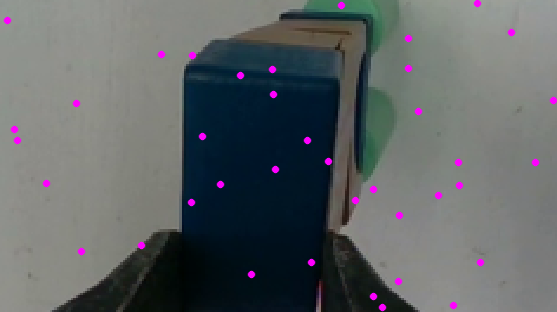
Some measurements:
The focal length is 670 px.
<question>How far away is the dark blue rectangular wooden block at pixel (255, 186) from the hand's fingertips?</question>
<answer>1.8 centimeters away.</answer>
